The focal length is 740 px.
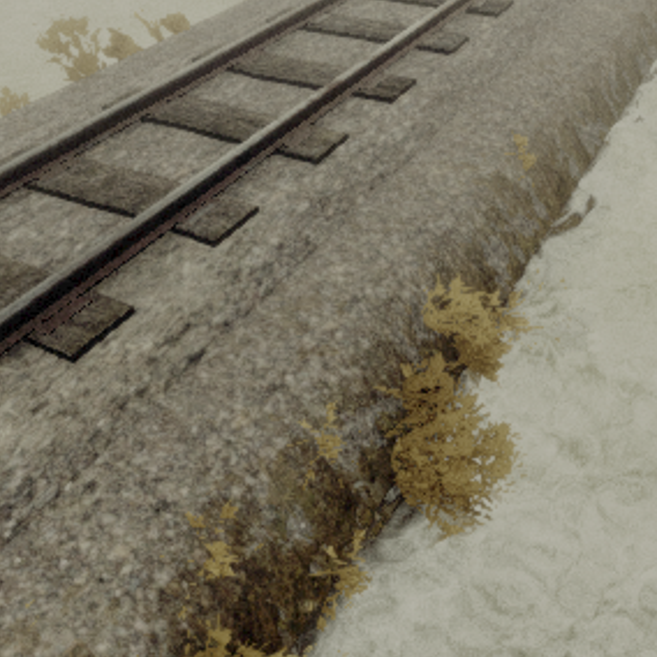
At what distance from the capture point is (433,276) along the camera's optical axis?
18.3 feet

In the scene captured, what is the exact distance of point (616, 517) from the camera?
4790 mm

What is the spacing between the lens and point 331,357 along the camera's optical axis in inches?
191

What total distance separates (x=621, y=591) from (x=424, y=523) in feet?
4.15

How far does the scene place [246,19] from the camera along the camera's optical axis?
9975 millimetres

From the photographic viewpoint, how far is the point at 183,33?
9673 millimetres

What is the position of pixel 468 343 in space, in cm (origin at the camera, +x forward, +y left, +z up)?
(536, -105, -11)

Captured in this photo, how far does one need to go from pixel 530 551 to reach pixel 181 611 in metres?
2.22

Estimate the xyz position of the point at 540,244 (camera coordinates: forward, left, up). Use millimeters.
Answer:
(6591, -1950, 765)

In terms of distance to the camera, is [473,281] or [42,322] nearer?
[42,322]

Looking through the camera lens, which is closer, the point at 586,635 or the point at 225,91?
the point at 586,635

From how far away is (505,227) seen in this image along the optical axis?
20.7ft

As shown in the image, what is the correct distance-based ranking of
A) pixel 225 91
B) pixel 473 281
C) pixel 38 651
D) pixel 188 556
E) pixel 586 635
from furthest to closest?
pixel 225 91 > pixel 473 281 > pixel 586 635 > pixel 188 556 > pixel 38 651

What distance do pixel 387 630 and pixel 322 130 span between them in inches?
175

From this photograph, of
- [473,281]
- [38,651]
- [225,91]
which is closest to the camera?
[38,651]

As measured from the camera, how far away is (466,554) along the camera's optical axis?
15.3 feet

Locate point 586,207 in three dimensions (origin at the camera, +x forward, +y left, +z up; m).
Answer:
(7.33, -2.65, 1.23)

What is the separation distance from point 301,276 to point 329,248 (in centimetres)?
40

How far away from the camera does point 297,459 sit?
14.3ft

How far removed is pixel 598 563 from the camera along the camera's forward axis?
4534 mm

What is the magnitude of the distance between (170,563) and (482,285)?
3.28 m

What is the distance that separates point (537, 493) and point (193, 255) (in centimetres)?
300

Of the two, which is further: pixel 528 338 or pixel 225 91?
pixel 225 91
